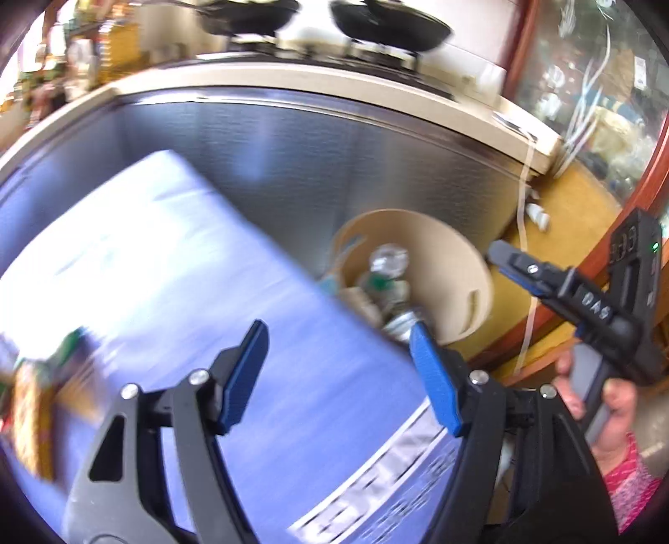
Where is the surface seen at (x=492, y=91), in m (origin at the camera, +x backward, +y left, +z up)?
(-0.556, -0.475, 0.538)

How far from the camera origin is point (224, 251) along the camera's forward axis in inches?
8.41

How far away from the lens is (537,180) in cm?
41.5

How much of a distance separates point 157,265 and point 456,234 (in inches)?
15.04

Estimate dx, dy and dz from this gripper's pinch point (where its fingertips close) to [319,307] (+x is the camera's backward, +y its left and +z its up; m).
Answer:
(-0.069, 0.015, 0.002)

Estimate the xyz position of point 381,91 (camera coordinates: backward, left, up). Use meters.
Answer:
(-0.359, -0.073, 0.293)

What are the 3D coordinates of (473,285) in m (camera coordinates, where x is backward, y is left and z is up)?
(-0.334, -0.193, -0.028)

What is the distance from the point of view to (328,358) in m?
0.179

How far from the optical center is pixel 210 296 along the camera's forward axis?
186mm

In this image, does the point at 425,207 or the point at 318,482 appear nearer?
the point at 318,482

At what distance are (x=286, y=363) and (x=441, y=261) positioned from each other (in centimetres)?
29.7

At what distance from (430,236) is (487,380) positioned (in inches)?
13.13

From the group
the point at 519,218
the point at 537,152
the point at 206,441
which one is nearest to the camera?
the point at 206,441

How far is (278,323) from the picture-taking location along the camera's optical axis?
0.186 m

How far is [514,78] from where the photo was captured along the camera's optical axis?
0.502 m

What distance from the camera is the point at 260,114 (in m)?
0.450

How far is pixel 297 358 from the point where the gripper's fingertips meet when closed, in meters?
0.063

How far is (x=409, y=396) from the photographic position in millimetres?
173

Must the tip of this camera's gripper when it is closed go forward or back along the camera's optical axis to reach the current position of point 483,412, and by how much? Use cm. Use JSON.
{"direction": "back", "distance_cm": 7.4}

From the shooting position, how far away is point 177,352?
6.14 inches

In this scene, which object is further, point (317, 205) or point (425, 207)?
point (317, 205)

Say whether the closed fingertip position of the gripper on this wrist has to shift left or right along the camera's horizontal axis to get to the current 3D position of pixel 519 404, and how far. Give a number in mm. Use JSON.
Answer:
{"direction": "right", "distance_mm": 62}

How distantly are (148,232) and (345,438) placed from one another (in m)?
0.260

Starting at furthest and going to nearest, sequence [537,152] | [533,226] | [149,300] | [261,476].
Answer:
[533,226] → [537,152] → [149,300] → [261,476]

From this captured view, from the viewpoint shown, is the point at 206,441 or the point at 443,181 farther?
the point at 443,181

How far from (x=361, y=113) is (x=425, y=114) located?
0.115 m

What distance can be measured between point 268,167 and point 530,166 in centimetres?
55.5
